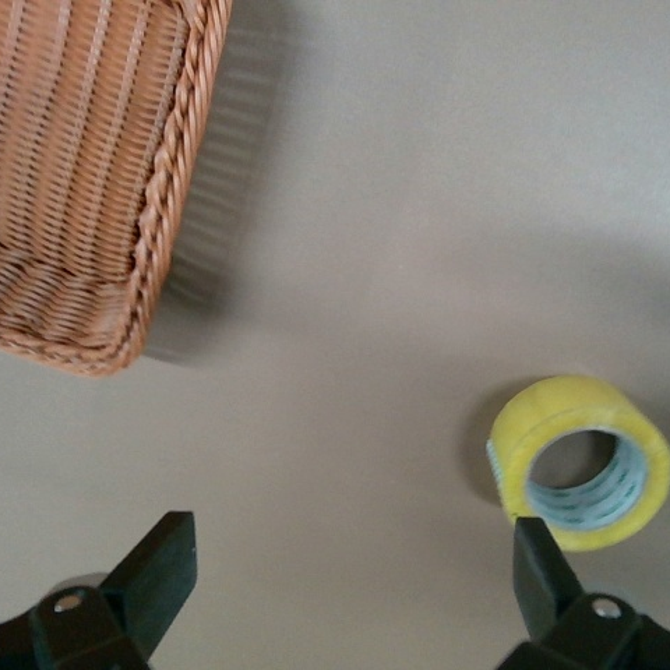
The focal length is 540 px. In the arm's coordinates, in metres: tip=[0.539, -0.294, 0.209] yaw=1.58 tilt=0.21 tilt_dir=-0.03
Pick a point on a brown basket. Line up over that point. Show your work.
Brown basket: at (73, 101)
Where the gripper would land: (376, 338)
Offset right in the picture ≈ -0.174 m
Offset up in the picture ≈ 0.152 m
Picture right, in the arm's axes = (cos(yaw), sin(yaw)) = (cos(1.58), sin(1.58)) = (-0.009, 1.000)
Picture up, in the arm's axes = (-sin(yaw), cos(yaw)) = (-1.000, -0.009)
Move = offset right · picture right + offset up · picture up = -0.174 · (-0.009, 1.000) + 0.152 · (-1.000, -0.009) = (-0.150, -0.175) m
Goal = tip + move = (0.539, -0.294) + (-0.150, -0.175) = (0.389, -0.469) m
Distance to move = √((-0.150)² + (-0.175)²) = 0.230 m
Lined up to begin with (within 0.02 m)? 0.230 ≥ 0.02, so no
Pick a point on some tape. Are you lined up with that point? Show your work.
Tape: at (595, 515)
Where the gripper would land: (376, 338)
Offset right in the picture ≈ 0.150 m
Offset up in the picture ≈ -0.121 m
Picture right, in the arm's axes = (cos(yaw), sin(yaw)) = (cos(1.58), sin(1.58)) = (-0.009, 1.000)
Picture up, in the arm's axes = (-sin(yaw), cos(yaw)) = (-1.000, -0.009)
Move = offset right · picture right + offset up · picture up = 0.150 · (-0.009, 1.000) + (-0.121) · (-1.000, -0.009) = (0.120, 0.151) m
Goal = tip + move = (0.539, -0.294) + (0.120, 0.151) = (0.659, -0.143) m
Distance to move = √(0.120² + 0.151²) = 0.193 m
Lined up (within 0.02 m)? 0.193 ≥ 0.02, so no
